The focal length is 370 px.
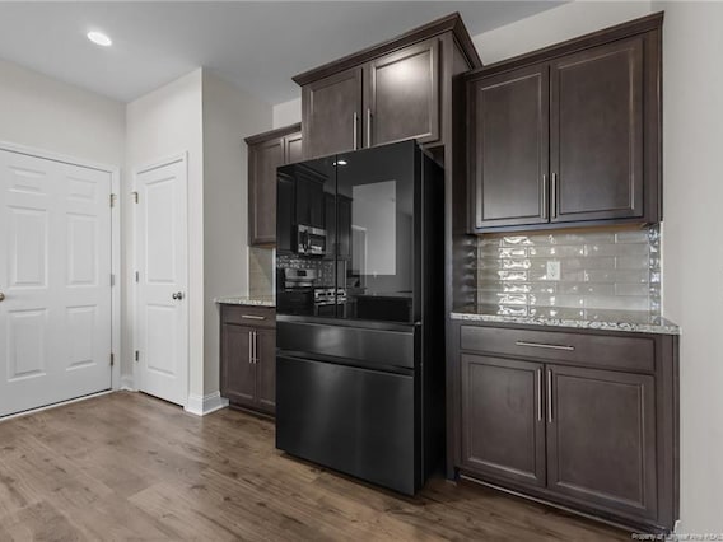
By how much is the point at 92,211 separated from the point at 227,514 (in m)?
3.08

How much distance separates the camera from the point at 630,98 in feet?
6.05

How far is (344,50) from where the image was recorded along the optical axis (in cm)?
290

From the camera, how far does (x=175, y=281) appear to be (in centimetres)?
330

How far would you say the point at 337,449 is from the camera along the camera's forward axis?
2.09m

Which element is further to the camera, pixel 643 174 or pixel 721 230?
pixel 643 174

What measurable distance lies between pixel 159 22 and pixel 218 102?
2.51 ft

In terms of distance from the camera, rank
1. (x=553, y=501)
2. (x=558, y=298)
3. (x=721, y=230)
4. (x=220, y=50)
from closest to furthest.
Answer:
1. (x=721, y=230)
2. (x=553, y=501)
3. (x=558, y=298)
4. (x=220, y=50)

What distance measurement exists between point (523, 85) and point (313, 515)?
2.51 meters

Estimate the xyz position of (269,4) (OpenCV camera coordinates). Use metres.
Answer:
(-0.59, -1.71, 2.38)

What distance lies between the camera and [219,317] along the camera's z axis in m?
3.23

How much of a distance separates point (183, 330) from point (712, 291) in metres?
3.36

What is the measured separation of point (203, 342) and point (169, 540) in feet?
5.47

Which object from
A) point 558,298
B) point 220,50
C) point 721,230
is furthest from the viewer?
point 220,50

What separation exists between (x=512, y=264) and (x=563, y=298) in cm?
37

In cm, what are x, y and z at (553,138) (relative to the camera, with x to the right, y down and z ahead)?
(104, -72, 201)

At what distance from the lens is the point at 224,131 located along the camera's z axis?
3.31m

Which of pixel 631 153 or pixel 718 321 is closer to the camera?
pixel 718 321

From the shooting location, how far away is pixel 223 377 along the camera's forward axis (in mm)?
3212

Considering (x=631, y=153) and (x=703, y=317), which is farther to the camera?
(x=631, y=153)

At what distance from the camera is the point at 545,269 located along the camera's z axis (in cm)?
235

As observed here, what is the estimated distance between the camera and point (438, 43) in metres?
2.08

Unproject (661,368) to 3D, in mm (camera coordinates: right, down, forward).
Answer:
(1271, 414, 1575)
